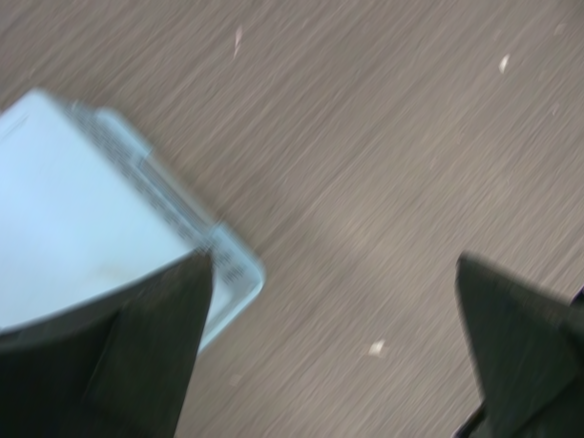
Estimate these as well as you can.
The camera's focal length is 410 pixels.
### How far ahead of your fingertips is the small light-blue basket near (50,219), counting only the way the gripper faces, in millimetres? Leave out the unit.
81

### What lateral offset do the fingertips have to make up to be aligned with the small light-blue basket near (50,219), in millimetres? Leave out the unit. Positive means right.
-182

